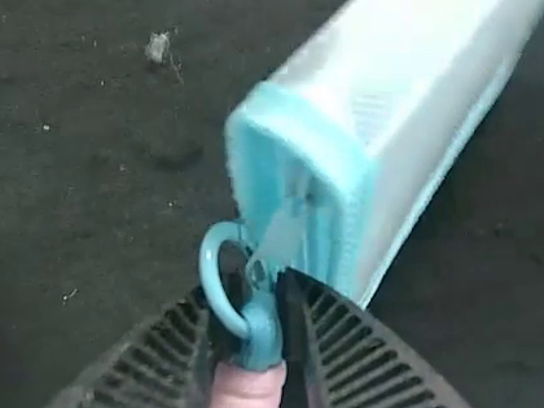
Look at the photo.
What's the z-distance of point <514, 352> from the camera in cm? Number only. 21.6
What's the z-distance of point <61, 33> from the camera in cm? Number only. 25.1
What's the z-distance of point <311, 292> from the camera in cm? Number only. 12.1
